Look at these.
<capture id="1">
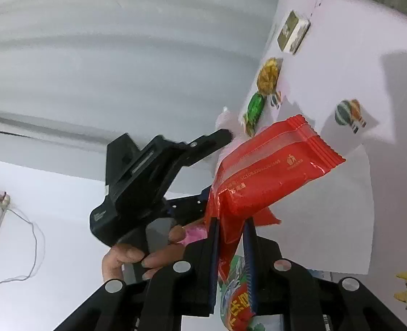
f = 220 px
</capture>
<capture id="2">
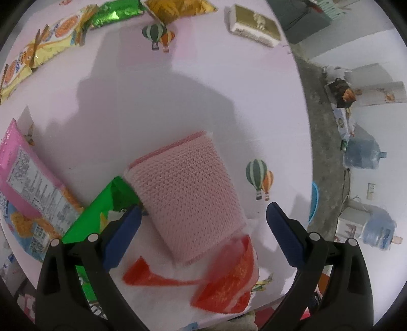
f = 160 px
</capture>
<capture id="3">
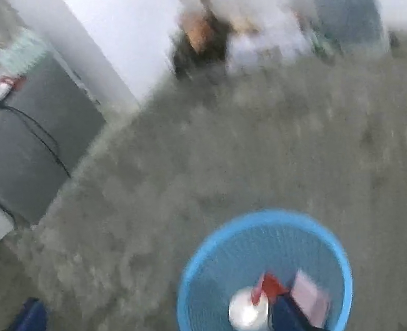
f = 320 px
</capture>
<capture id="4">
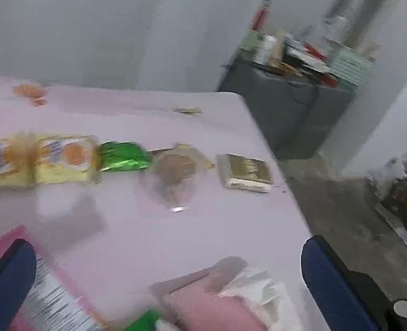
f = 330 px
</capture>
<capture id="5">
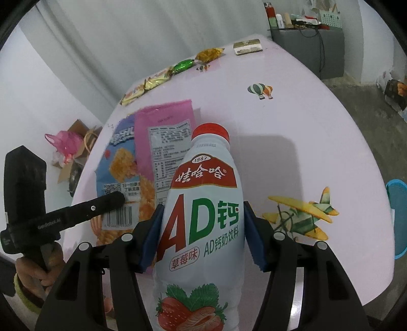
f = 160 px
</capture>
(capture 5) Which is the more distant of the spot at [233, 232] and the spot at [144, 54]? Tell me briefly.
Farther: the spot at [144, 54]

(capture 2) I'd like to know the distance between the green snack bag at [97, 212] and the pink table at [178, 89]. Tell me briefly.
roughly 0.131 m

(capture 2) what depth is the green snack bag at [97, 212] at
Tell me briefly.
Roughly 0.102 m from the viewpoint.

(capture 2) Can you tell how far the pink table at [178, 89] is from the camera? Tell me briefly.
About 0.135 m.

